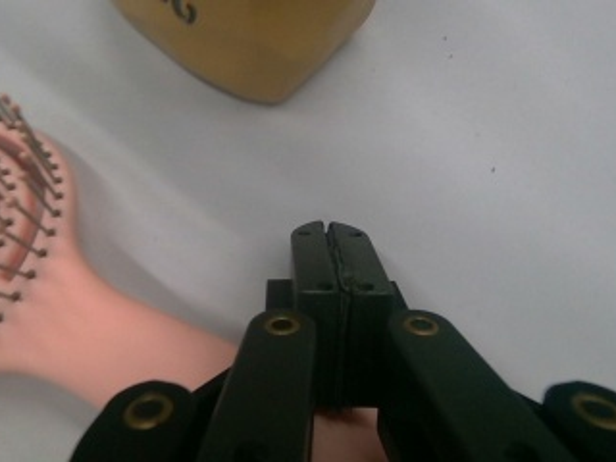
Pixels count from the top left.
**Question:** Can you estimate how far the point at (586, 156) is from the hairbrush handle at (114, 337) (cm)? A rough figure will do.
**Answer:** It's about 15 cm.

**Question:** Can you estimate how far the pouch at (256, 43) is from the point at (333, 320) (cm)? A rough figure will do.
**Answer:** It's about 7 cm.

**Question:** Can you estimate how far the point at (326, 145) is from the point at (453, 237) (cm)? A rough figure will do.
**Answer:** It's about 5 cm.

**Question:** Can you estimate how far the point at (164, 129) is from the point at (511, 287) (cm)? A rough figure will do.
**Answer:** It's about 11 cm.

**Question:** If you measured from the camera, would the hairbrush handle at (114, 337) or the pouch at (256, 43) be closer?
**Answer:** The hairbrush handle, by the look of it.

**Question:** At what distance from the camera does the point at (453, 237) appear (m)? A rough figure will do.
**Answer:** I'd say 0.13 m.

